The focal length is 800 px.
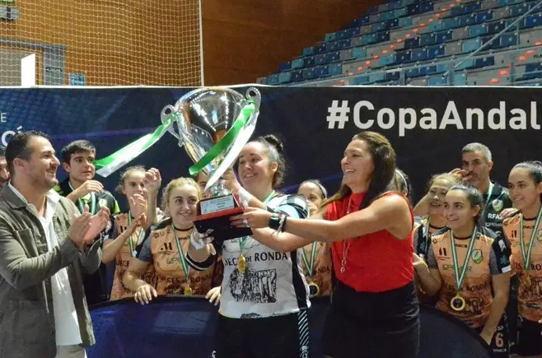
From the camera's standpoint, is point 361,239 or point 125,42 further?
point 125,42

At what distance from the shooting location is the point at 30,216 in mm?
3151

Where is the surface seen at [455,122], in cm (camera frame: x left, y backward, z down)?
(-128, -570, -39)

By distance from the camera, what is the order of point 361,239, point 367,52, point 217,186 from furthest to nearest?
point 367,52
point 361,239
point 217,186

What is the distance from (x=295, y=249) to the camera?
3235mm

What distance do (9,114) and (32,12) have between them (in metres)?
7.25

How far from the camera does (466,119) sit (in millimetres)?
5702

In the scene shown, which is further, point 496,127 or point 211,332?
point 496,127

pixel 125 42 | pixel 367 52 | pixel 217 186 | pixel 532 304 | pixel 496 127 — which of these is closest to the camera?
pixel 217 186

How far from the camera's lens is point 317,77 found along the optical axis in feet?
49.9

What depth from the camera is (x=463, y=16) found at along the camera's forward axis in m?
15.6

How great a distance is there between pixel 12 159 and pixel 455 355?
216 centimetres

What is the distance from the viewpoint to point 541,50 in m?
12.3

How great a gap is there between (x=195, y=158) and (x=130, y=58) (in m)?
10.4

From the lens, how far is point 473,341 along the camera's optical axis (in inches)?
146

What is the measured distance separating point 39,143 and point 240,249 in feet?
2.98

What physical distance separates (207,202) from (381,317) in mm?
1006

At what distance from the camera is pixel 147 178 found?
3207mm

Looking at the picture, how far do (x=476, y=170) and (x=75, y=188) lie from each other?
2410 millimetres

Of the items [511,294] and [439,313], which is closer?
[439,313]

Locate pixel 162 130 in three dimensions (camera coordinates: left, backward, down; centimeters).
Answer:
(40, -297, -18)

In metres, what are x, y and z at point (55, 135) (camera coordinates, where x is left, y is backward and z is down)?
(1.53, -5.65, -0.31)

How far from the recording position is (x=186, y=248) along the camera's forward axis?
4.04 metres
